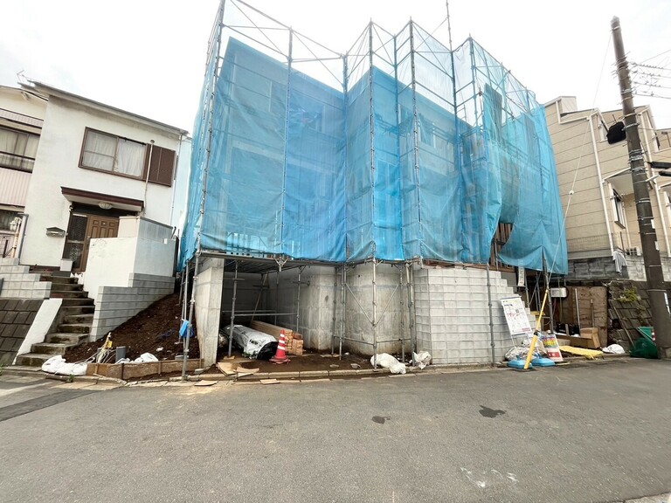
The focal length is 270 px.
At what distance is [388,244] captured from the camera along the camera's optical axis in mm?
7465

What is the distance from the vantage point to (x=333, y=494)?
92.9 inches

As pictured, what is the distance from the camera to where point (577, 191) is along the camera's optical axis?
1317 cm

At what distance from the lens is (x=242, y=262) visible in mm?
7711

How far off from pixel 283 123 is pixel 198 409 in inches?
276

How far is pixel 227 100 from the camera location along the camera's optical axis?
22.6 ft

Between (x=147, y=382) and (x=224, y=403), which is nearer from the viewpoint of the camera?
(x=224, y=403)

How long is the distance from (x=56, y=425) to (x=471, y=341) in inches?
328

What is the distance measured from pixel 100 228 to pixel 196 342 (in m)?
8.11

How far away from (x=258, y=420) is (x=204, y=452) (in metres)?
0.92

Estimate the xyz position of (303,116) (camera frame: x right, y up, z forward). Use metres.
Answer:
(-0.97, 4.09, 8.05)

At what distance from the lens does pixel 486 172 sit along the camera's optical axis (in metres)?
7.96

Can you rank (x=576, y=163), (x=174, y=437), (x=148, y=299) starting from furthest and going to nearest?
(x=576, y=163), (x=148, y=299), (x=174, y=437)

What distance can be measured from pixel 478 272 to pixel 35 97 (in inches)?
746

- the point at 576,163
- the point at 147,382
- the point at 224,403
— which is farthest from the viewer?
the point at 576,163

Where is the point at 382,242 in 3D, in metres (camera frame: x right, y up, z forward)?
(1.29, 0.25, 7.35)

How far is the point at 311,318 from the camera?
335 inches

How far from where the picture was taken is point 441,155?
8.36 metres

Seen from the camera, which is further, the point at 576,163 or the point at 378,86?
the point at 576,163

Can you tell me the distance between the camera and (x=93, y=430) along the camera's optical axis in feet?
11.4

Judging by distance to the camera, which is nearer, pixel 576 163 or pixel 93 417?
pixel 93 417

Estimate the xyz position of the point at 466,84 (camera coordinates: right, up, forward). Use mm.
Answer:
(4391, 5625, 8930)

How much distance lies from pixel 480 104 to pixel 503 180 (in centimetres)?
254
